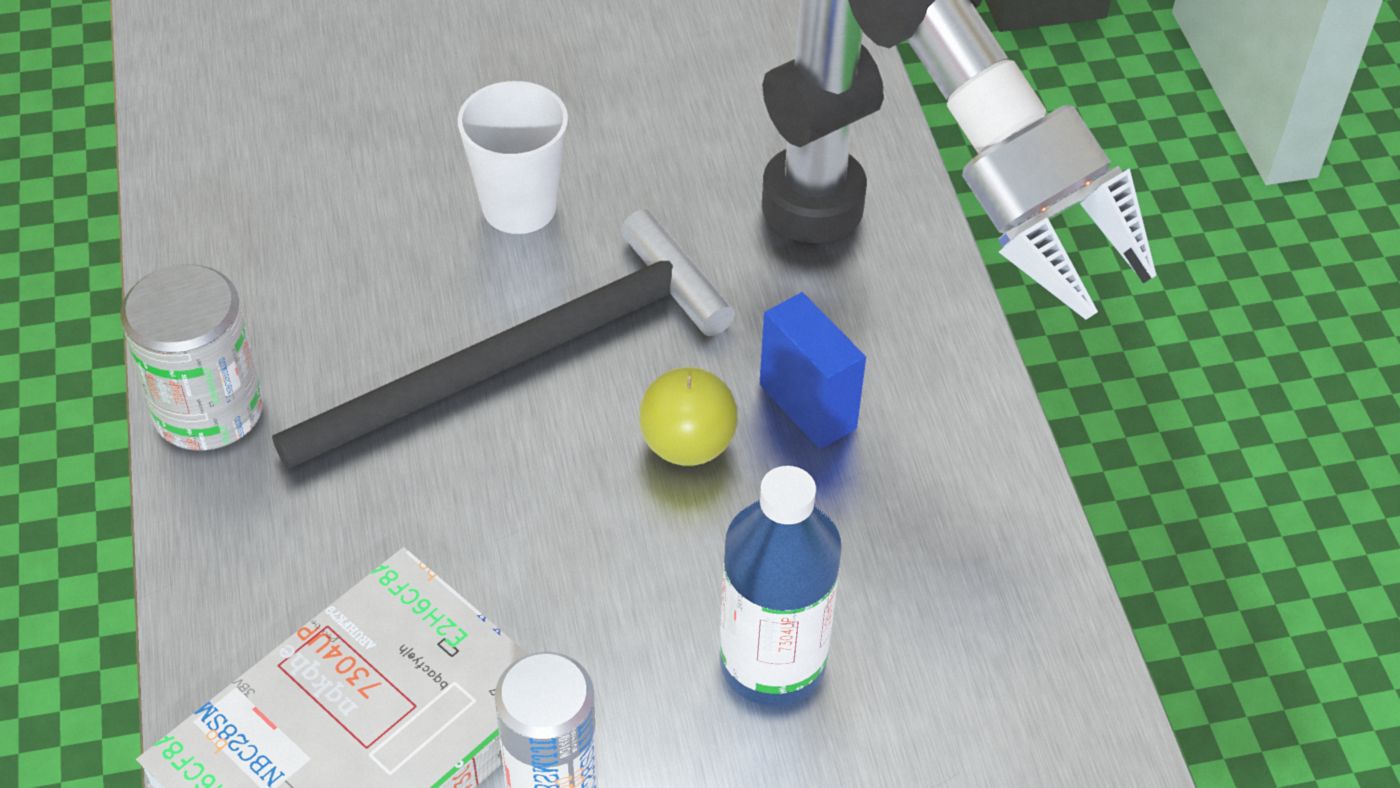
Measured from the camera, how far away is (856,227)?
146.3 cm

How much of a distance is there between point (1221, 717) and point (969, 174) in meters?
1.07

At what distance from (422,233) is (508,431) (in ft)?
0.64

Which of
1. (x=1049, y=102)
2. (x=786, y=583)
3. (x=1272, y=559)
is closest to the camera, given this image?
(x=786, y=583)

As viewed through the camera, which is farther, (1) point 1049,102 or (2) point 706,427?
(1) point 1049,102

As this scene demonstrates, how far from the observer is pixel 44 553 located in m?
2.17

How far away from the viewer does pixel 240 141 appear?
1.51 m

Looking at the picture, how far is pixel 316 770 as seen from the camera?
1.14m

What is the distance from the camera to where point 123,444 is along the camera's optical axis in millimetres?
2261

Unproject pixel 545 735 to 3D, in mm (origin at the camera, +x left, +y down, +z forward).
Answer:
(81, 180, 1048)

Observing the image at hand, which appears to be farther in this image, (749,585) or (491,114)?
(491,114)

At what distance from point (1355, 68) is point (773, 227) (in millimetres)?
1242

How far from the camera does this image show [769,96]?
138.4 cm

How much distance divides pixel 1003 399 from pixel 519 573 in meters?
0.35

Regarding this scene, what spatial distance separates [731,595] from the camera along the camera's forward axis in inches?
45.08

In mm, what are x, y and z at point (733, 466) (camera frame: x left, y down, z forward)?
(-22, 48, 1324)

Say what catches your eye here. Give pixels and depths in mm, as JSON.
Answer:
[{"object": "bottle", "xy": [779, 592], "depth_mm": 1113}, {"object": "cup", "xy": [515, 129], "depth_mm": 1450}]

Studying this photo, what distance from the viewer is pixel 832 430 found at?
1.32 m
